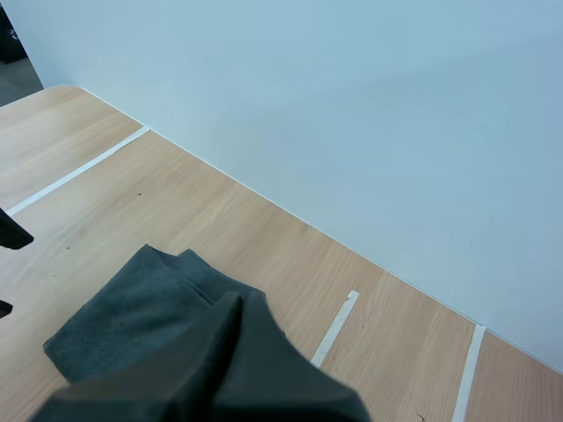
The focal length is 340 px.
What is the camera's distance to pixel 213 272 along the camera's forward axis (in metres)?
0.445

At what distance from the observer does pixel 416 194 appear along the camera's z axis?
377mm

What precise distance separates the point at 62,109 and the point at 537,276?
0.751 m

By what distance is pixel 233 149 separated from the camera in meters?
0.507

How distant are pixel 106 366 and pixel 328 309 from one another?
0.859 feet

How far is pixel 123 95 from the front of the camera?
583 millimetres

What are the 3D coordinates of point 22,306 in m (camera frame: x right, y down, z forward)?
(-0.304, 0.107, 0.390)

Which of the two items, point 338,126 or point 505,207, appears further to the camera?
point 338,126

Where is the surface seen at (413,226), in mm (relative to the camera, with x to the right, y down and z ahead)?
(154, 15, 407)

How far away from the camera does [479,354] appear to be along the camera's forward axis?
0.429 metres

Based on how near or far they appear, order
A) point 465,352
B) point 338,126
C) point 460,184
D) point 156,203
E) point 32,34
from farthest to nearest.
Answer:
1. point 32,34
2. point 156,203
3. point 465,352
4. point 338,126
5. point 460,184

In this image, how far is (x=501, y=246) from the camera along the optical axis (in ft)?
1.173

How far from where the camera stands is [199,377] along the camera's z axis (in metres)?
0.061

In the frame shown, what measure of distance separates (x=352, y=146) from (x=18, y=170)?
1.611 feet

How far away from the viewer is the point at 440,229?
0.389 meters

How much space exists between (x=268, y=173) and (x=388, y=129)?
0.667ft

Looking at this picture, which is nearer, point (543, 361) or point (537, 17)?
point (537, 17)

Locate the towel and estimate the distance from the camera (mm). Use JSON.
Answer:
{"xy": [124, 308], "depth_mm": 399}
